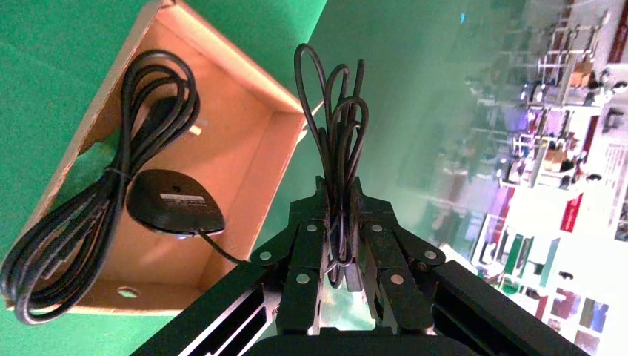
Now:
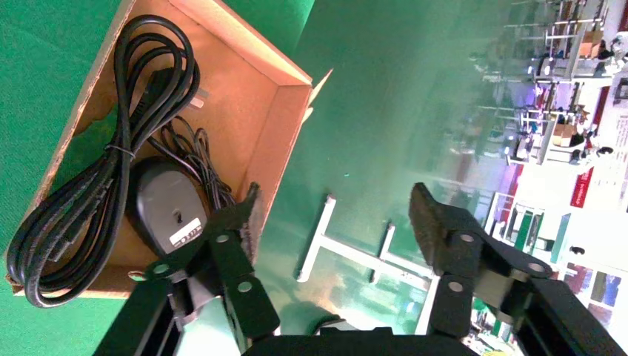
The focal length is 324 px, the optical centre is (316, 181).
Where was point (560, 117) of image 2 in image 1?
[551, 143]
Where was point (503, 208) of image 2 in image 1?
[495, 230]
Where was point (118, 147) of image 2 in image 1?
[117, 171]
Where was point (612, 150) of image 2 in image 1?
[601, 177]
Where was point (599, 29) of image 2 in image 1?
[589, 60]
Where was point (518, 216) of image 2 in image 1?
[509, 238]
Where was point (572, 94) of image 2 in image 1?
[562, 121]
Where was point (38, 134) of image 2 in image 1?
[41, 155]
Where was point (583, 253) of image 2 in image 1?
[571, 278]
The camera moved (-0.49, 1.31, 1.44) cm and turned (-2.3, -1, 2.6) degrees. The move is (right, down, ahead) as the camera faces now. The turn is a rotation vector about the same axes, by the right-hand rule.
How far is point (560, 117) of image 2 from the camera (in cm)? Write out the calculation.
Same point in image 1: (551, 143)
Lens distortion: small
Without the rotation = (551, 143) rotated by (2.3, 1, -2.6) degrees = (559, 118)
Shift in x = 559 - 560 = -1 px, too small to triangulate
Depth by eye ≈ 457.1 cm
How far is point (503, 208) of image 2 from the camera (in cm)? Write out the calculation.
Same point in image 1: (495, 230)
Lens distortion: small
Without the rotation = (495, 230) rotated by (2.3, 1, -2.6) degrees = (503, 209)
Shift in y = 209 - 208 = 1 px, too small to triangulate
Depth by eye ≈ 489.2 cm
